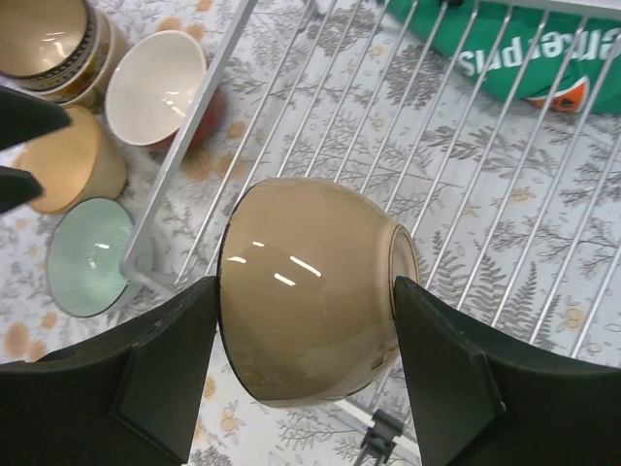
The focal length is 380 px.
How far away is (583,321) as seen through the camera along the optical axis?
0.26 metres

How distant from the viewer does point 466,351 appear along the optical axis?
7.7cm

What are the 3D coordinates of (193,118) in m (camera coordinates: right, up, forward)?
(-0.089, 0.090, 0.289)

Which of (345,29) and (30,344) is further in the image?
(30,344)

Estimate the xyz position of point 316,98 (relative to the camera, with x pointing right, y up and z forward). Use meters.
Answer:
(0.006, 0.133, 0.365)

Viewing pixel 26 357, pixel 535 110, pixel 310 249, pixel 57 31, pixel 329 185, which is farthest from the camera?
pixel 26 357

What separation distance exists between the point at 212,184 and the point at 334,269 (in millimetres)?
276

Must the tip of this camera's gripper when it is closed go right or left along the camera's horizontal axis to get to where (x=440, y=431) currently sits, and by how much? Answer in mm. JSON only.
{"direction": "right", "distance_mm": 33}

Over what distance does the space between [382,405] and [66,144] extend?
1.283ft

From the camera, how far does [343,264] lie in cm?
14.3

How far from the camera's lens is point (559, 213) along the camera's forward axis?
279 millimetres

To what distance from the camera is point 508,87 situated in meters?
0.27

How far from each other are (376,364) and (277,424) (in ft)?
0.67

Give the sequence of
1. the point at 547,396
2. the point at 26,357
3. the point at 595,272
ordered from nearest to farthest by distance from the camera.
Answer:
the point at 547,396
the point at 595,272
the point at 26,357

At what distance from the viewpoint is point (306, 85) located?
14.62 inches

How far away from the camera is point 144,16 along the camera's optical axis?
0.47 meters

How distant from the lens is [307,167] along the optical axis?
355mm

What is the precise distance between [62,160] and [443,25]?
0.38 metres

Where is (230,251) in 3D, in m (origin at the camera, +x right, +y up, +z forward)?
(-0.031, -0.006, 0.146)

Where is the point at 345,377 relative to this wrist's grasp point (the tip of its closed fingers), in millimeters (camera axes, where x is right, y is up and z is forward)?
(15, -36, 1)

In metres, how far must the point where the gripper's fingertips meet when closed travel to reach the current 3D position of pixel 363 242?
0.03

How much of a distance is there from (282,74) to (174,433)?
35.9 centimetres

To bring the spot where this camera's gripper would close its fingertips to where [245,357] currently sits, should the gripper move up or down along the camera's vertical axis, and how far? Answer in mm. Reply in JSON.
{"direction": "down", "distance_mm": 26}

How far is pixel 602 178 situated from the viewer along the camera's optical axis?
0.887 feet

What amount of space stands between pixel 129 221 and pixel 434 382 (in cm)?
32.9

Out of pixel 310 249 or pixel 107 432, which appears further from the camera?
pixel 310 249

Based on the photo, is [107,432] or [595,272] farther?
[595,272]
